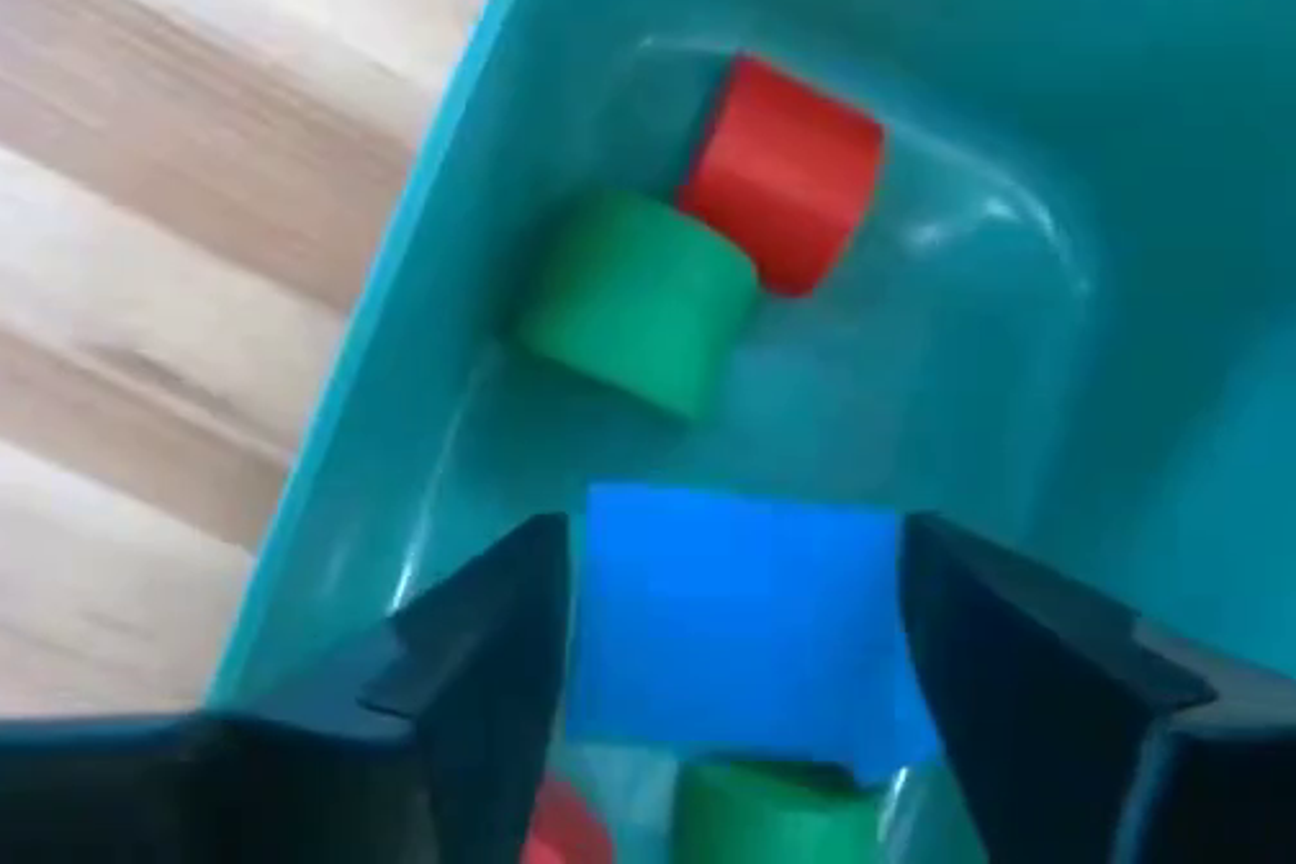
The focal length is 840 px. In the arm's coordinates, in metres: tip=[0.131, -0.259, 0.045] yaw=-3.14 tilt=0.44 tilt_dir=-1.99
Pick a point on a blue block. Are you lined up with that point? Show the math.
Blue block: at (741, 615)
Where the gripper would land: (745, 545)
Offset right in the picture ≈ -0.002 m
Offset up in the picture ≈ -0.009 m
Picture right, in the arm's axes = (cos(yaw), sin(yaw)) = (cos(-3.14), sin(-3.14)) = (-1.000, -0.002)
Picture up, in the arm's axes = (-sin(yaw), cos(yaw)) = (0.002, -1.000)
Move = offset right * picture right + offset up * picture up = -0.002 * (-1.000, -0.002) + (-0.009) * (0.002, -1.000) = (0.002, 0.009) m
New position = tip + move = (0.131, -0.259) + (0.002, 0.009) = (0.133, -0.250) m
Length of the move = sqrt(0.002^2 + 0.009^2) = 0.009 m
Lined up (within 0.02 m)? 0.009 < 0.02, so yes
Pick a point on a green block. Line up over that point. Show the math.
Green block: at (641, 297)
Where the gripper would land: (745, 545)
Offset right in the picture ≈ -0.009 m
Offset up in the picture ≈ 0.037 m
Picture right, in the arm's axes = (cos(yaw), sin(yaw)) = (cos(-3.14), sin(-3.14)) = (-1.000, -0.002)
Picture up, in the arm's axes = (-sin(yaw), cos(yaw)) = (0.002, -1.000)
Move = offset right * picture right + offset up * picture up = -0.009 * (-1.000, -0.002) + 0.037 * (0.002, -1.000) = (0.009, -0.037) m
New position = tip + move = (0.131, -0.259) + (0.009, -0.037) = (0.140, -0.296) m
Length of the move = sqrt(0.009^2 + (-0.037)^2) = 0.038 m
Lined up already (within 0.02 m)? 0.038 >= 0.02, so no
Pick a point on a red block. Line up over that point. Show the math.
Red block: at (785, 160)
Where the gripper would land: (745, 545)
Offset right in the picture ≈ 0.017 m
Offset up in the picture ≈ 0.063 m
Picture right, in the arm's axes = (cos(yaw), sin(yaw)) = (cos(-3.14), sin(-3.14)) = (-1.000, -0.002)
Picture up, in the arm's axes = (-sin(yaw), cos(yaw)) = (0.002, -1.000)
Move = offset right * picture right + offset up * picture up = 0.017 * (-1.000, -0.002) + 0.063 * (0.002, -1.000) = (-0.017, -0.063) m
New position = tip + move = (0.131, -0.259) + (-0.017, -0.063) = (0.114, -0.322) m
Length of the move = sqrt((-0.017)^2 + (-0.063)^2) = 0.065 m
Lined up already (within 0.02 m)? 0.065 >= 0.02, so no
